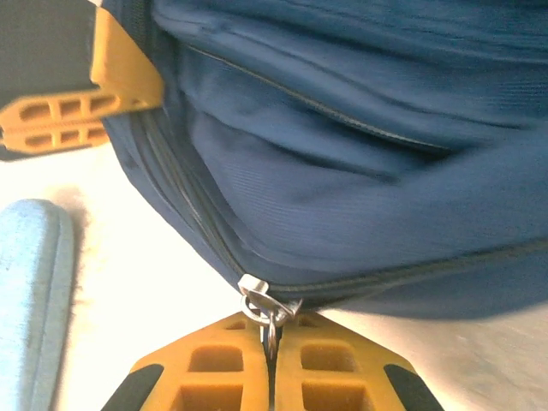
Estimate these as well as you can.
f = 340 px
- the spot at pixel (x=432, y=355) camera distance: 119 mm
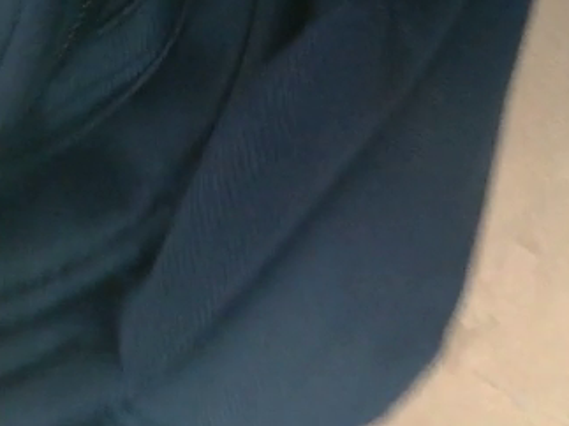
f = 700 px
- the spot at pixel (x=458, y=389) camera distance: 311 mm
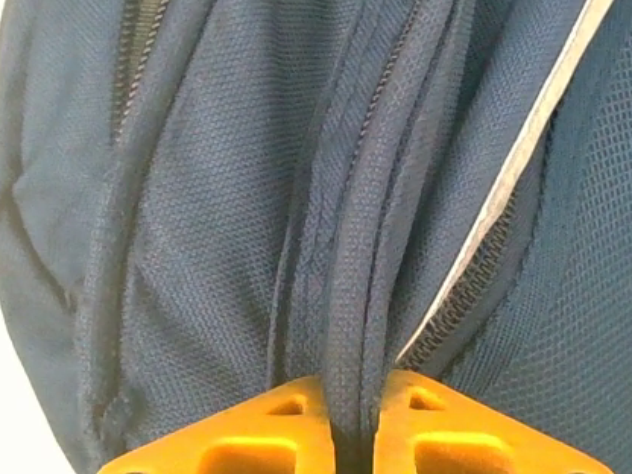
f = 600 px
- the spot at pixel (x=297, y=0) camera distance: 109 mm
